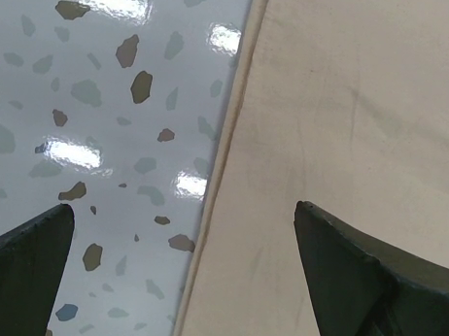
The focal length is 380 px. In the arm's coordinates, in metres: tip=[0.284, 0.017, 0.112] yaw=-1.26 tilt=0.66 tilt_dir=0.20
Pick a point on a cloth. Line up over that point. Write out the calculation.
Cloth: pixel (368, 113)
Where the gripper would land: (177, 153)
Offset right in the image ≈ 0.127 m
Offset up in the image ≈ 0.026 m
Image right, in the arm's axes = (cos(yaw), sin(yaw)) = (cos(-1.26), sin(-1.26)) = (0.306, -0.952)
Image up, in the arm's axes = (-sin(yaw), cos(yaw)) = (0.952, 0.306)
Move = offset right · image right + offset up · image up = 0.127 · (0.306, -0.952) + 0.026 · (0.952, 0.306) = (0.064, -0.113) m
Goal = tip + move = (0.284, 0.017) + (0.064, -0.113) = (0.348, -0.096) m
Distance to move = √(0.064² + (-0.113)²) = 0.130 m
Lined up before the move (within 0.02 m)? 0.130 ≥ 0.02, so no
